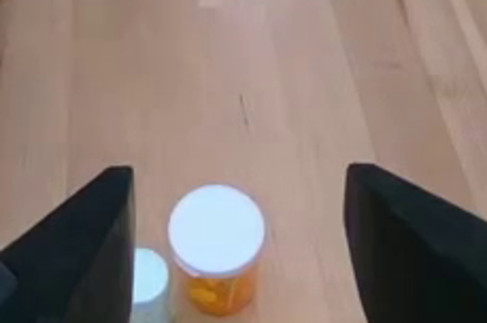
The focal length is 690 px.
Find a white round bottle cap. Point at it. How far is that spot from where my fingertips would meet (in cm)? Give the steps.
Where the fingertips would meet: pixel (251, 195), depth ≈ 10.9 cm
White round bottle cap: pixel (217, 230), depth ≈ 32.3 cm
Ahead = object depth − fingertip depth = 32.3 − 10.9 = 21.4 cm
Right of the fingertips ≈ 0.5 cm
Down from the fingertips ≈ 5.3 cm
Distance = √(ahead² + right² + down²) = √(21.4² + 0.5² + 5.3²) = 22.1 cm
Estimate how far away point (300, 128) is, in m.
0.435
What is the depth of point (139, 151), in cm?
43.2
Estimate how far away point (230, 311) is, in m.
0.359
